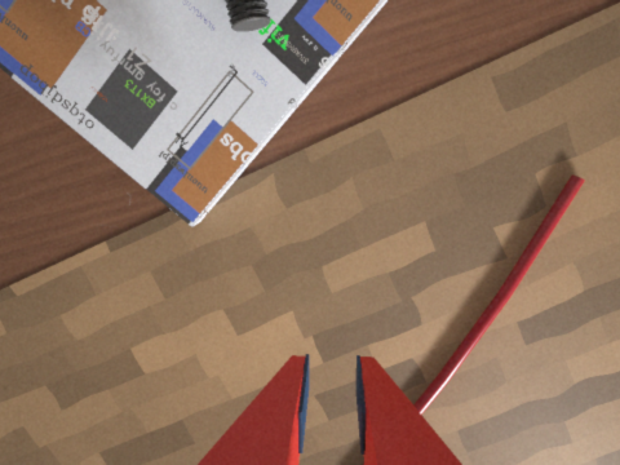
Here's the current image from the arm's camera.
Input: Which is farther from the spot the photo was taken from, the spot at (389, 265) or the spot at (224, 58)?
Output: The spot at (389, 265).
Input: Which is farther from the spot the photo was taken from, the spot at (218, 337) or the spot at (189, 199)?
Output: The spot at (218, 337).
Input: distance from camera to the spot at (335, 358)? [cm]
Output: 22.3 cm.
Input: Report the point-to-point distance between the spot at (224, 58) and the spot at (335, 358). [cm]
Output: 15.4 cm.
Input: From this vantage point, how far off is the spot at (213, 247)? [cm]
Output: 21.2 cm.
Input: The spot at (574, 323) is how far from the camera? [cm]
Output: 21.2 cm.
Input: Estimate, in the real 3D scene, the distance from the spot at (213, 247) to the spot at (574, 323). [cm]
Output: 18.6 cm.
